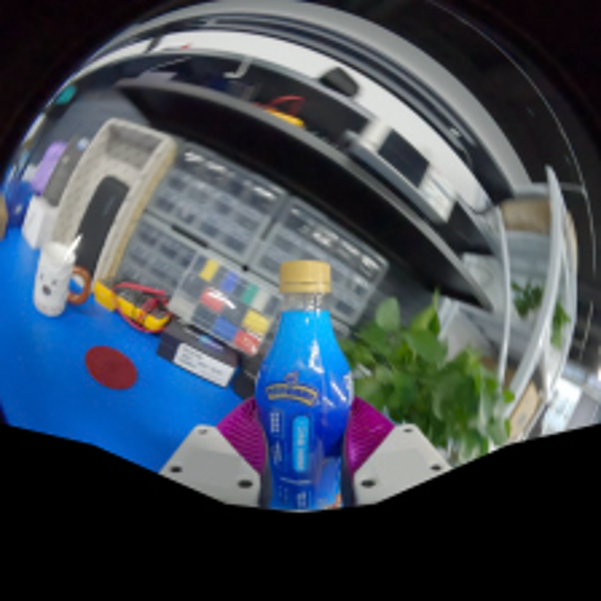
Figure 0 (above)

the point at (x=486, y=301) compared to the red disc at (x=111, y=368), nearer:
The red disc at (x=111, y=368).
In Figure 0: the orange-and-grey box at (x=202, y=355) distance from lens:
36 cm.
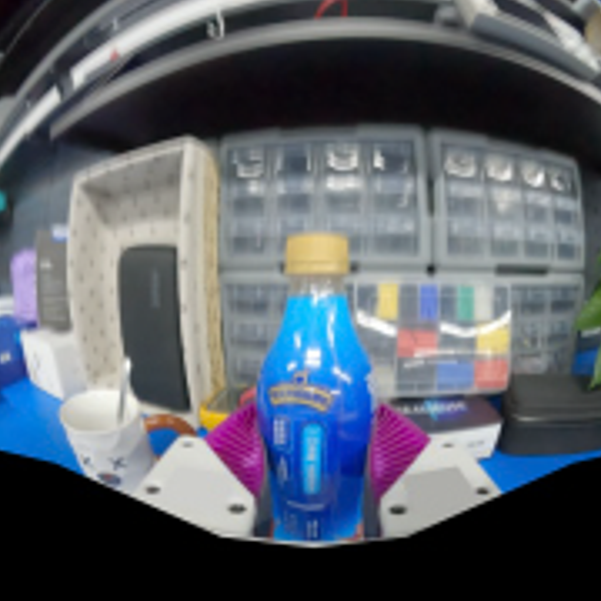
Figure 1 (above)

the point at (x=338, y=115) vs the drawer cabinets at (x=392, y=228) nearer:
The drawer cabinets at (x=392, y=228).
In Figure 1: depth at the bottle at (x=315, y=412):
10 cm.
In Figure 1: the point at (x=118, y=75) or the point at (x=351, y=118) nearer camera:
The point at (x=118, y=75).
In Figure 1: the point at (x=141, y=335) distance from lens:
33 cm.
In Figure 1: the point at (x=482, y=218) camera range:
31 cm.
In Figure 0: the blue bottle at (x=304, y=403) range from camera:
10 cm.
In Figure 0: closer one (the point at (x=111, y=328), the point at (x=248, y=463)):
The point at (x=248, y=463).
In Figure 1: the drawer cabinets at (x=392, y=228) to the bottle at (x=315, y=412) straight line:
30 cm.
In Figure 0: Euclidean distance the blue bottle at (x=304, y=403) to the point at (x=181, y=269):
46 cm.
